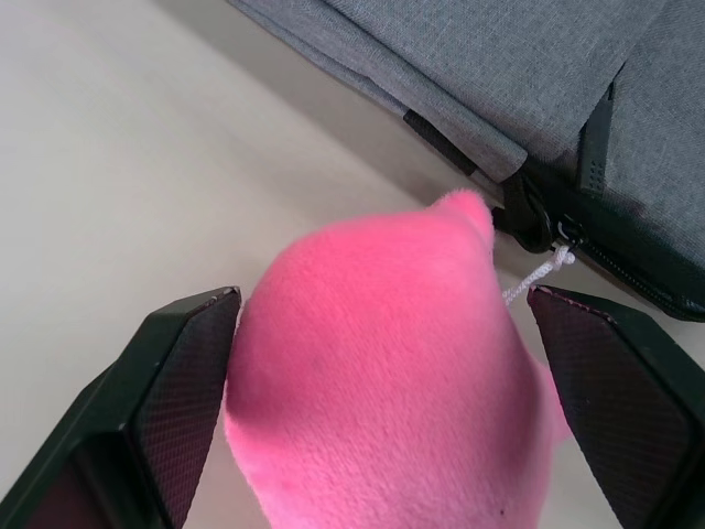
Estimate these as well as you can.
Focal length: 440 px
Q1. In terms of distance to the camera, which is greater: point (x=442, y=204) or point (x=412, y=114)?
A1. point (x=412, y=114)

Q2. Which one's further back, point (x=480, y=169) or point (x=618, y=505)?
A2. point (x=480, y=169)

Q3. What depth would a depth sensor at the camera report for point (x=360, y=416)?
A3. approximately 3.0 inches

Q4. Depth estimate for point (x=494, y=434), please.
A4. approximately 3.1 inches

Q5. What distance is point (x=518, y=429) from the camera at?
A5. approximately 3.2 inches

